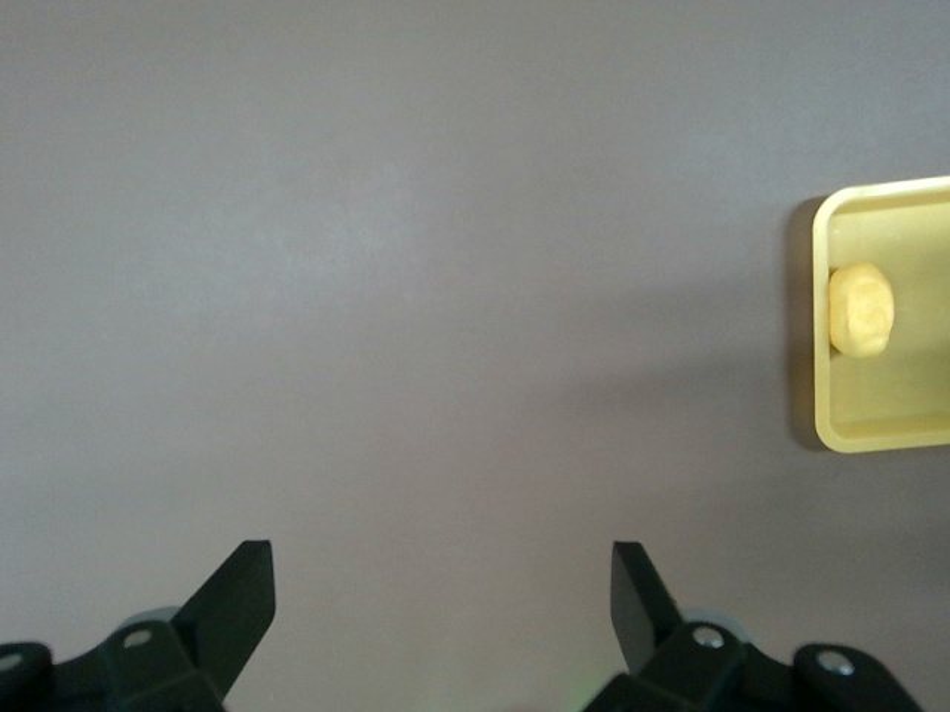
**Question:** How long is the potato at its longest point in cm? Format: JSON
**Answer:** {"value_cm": 9.1}

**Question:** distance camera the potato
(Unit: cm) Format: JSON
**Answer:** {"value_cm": 53.8}

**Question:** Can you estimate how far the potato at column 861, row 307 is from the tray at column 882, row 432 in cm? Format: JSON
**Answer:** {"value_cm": 14.5}

